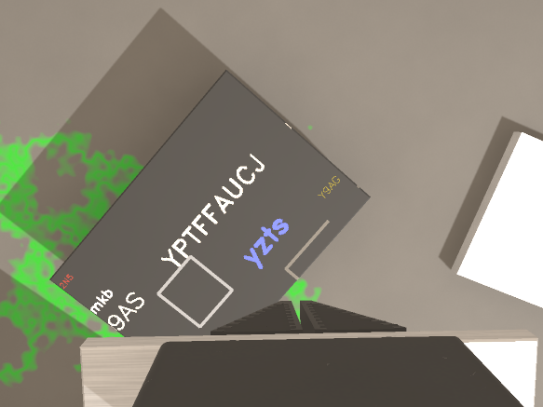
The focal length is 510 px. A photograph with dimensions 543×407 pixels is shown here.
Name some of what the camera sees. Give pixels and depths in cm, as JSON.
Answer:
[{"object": "tile", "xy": [524, 227], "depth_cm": 29.8}, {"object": "box", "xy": [211, 223], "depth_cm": 26.3}]

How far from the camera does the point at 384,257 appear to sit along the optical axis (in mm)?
306

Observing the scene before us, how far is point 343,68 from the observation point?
287mm

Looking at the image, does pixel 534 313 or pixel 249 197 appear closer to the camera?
pixel 249 197

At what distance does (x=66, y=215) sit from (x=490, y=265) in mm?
246

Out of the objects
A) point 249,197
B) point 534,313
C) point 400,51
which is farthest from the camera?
point 534,313

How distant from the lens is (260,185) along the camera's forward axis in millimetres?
262

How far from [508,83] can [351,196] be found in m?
0.118

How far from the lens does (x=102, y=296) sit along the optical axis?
26.6 cm

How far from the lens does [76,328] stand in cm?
30.2

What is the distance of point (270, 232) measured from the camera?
26.6 centimetres

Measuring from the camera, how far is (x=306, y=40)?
0.931 feet

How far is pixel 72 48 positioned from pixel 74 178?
71mm

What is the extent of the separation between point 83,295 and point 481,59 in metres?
0.253

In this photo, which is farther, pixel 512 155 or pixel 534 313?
pixel 534 313

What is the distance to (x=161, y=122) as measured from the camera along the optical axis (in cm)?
28.6

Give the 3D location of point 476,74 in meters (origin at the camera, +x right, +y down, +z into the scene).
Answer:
(0.117, -0.074, 0.292)

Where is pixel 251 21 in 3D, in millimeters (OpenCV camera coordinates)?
(-11, -100, 281)
